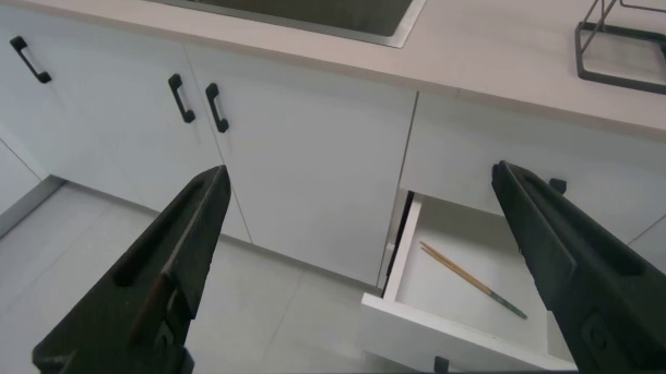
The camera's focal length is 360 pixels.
The distance from the camera to the cabinet doors at [306, 155] is 695 mm.
Looking at the surface at [121, 189] and the drawer at [399, 253], the camera sits closer to the drawer at [399, 253].
Depth comparison of the surface at [13, 83] and the surface at [355, 188]: the farther is the surface at [13, 83].
The distance from the camera to the surface at [257, 315] is 1052 mm.
In this image, the depth of the surface at [203, 356] is roughly 988 mm.
Measured from the camera, the surface at [492, 356] is 512 mm away.
The estimated depth of the surface at [342, 356] from the camera is 987 mm.
